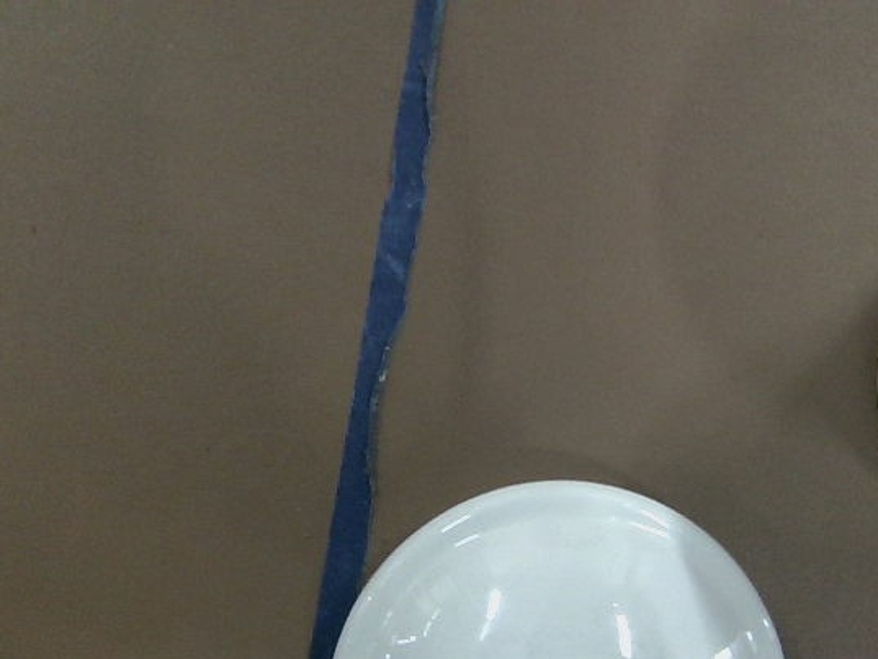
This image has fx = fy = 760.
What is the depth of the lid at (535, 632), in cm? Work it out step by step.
Actual size ≈ 9.8 cm
Edges: (344, 632), (775, 632)
Size in pixels = 775 − 344 = 431 px
Depth = focal length × actual size / size in pixels = 760 × 9.8 / 431 = 17.3 cm
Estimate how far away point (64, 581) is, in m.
0.18
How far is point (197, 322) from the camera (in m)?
0.18
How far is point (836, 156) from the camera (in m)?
0.19
